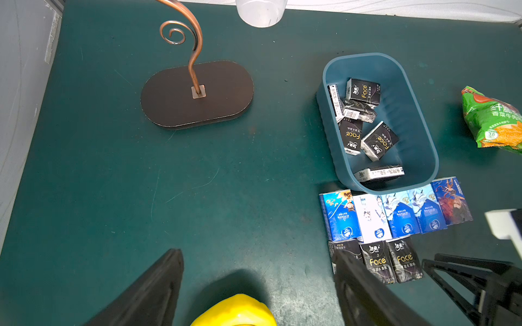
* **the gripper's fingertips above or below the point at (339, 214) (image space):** below
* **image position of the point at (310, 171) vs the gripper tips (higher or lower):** higher
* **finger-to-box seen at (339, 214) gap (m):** 0.259
